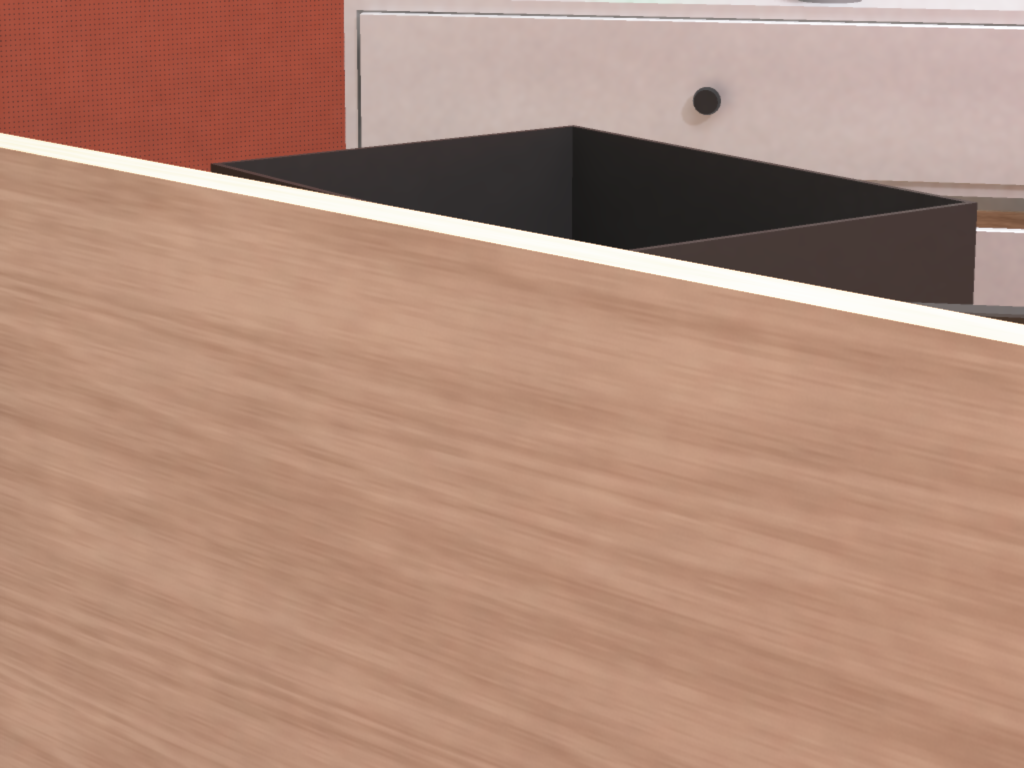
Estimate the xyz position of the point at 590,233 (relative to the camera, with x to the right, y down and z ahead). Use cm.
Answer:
(5.6, -10.8, 193.5)

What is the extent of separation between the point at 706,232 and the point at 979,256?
2.334 feet

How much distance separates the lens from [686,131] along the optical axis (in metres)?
2.661

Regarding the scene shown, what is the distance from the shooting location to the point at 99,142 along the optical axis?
172.08 inches

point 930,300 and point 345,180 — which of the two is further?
point 345,180

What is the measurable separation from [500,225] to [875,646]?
1.201 m

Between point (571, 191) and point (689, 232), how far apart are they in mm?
132

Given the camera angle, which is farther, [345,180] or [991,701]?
[345,180]

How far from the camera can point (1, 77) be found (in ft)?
13.956

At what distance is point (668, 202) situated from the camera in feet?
6.097

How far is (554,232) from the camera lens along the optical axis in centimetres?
194.3

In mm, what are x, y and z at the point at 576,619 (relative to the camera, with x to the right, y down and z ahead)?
(19, 71, 815)

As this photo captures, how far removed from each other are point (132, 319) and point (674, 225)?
939 mm

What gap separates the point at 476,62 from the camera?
268.6cm

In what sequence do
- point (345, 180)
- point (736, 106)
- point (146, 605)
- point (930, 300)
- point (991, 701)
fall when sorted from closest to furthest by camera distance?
point (991, 701)
point (146, 605)
point (930, 300)
point (345, 180)
point (736, 106)

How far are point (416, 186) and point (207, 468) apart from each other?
942 millimetres

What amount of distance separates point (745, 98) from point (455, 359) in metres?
1.844

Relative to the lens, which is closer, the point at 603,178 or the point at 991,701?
the point at 991,701

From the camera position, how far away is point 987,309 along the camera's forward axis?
1.215m

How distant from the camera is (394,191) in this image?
185.4 cm

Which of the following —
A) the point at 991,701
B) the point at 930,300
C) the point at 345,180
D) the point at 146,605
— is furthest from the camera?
the point at 345,180

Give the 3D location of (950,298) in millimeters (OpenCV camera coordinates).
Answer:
(265, -52, 1629)

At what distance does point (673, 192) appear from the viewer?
185.2 cm
